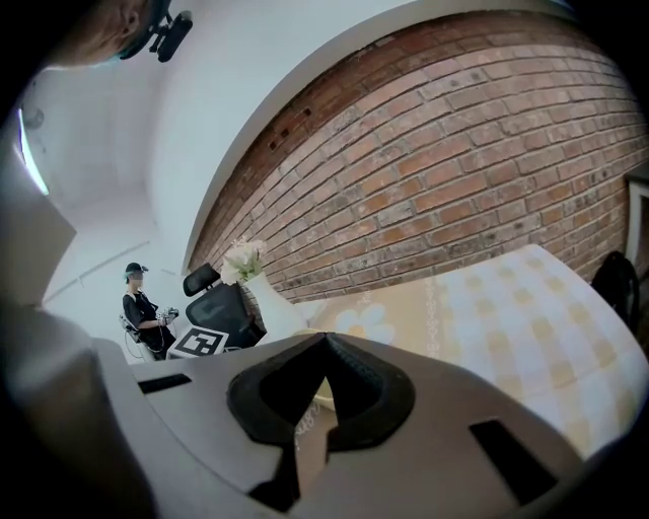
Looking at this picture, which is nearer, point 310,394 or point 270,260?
point 310,394

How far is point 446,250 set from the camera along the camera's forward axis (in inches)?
16.81

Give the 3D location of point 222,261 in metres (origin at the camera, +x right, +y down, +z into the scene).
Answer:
(-0.872, 0.030, 1.156)

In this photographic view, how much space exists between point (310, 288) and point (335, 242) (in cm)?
30.3

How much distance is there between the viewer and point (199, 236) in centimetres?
116.3

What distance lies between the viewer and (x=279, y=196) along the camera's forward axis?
636 mm

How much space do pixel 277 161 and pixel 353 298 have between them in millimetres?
614

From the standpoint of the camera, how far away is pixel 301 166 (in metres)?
0.535

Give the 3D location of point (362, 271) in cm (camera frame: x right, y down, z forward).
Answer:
(14.8, 5.5, 60.2)

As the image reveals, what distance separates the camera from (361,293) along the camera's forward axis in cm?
46.0

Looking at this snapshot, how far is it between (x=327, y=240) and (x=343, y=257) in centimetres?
9.6

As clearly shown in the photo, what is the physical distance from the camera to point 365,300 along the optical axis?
1.356ft

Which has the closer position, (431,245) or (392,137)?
(392,137)

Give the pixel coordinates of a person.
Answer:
(137, 309)

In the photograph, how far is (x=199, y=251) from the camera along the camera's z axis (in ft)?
4.478

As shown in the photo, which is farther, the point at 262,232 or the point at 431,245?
the point at 262,232

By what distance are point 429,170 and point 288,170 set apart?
507 millimetres

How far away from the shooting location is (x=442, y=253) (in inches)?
17.19
